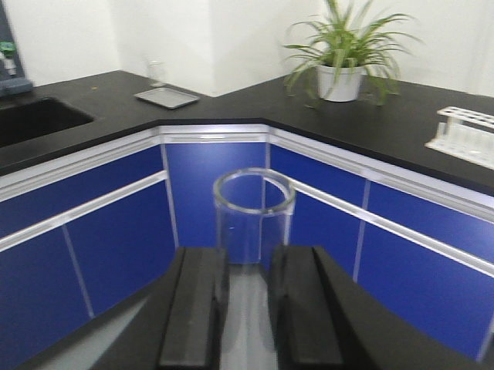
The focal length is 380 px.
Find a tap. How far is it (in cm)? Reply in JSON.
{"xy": [8, 48], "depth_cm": 124.5}
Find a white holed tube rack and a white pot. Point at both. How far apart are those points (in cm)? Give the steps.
White holed tube rack: pixel (465, 138), depth ≈ 100.8 cm
White pot: pixel (345, 92), depth ≈ 138.6 cm
Gap in the image plane ≈ 29.7 cm
Depth gap = 138.6 − 100.8 = 37.8 cm
Total distance = √(gap in the image plane² + depth gap²) = √(29.7² + 37.8²) = 48.1 cm
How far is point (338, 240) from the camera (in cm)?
128.5
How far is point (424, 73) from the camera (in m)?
1.576
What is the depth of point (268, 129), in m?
1.325
